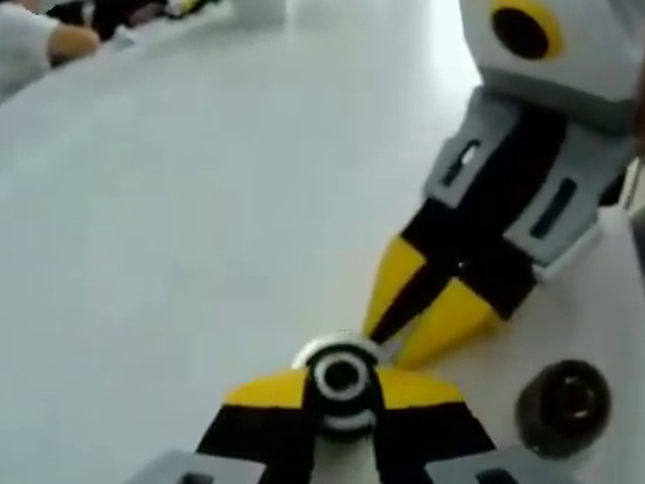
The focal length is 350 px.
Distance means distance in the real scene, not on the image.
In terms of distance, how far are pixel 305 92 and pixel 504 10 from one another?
29.8 centimetres

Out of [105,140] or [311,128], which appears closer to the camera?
[311,128]

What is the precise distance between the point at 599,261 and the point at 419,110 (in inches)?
8.29

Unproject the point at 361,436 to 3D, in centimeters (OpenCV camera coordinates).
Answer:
(1.4, 7.7, 12.3)

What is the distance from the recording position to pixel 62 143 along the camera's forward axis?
0.34 m

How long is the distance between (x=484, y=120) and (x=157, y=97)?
0.40m

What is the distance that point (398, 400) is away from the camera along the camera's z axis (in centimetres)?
8.7

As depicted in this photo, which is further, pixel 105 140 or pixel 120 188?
pixel 105 140

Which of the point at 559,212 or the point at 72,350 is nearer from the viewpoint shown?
the point at 559,212

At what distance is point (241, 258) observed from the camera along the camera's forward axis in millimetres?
198

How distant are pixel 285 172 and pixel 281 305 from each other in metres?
0.11

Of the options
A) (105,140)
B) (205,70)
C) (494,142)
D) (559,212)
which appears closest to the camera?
(559,212)

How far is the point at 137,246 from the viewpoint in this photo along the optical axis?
209 mm

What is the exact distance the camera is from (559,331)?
0.15 metres

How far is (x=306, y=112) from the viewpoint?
1.039ft

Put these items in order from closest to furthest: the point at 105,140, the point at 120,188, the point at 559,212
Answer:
1. the point at 559,212
2. the point at 120,188
3. the point at 105,140

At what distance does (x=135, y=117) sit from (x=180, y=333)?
0.30m

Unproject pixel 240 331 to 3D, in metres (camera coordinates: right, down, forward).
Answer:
(-0.040, 0.044, 0.166)

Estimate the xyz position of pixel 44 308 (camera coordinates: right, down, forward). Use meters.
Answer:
(-0.181, 0.049, 0.175)

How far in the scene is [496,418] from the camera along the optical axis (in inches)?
4.90

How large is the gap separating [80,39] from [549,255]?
3.571ft

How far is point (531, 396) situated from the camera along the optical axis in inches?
4.50

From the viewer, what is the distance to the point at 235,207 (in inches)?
9.01
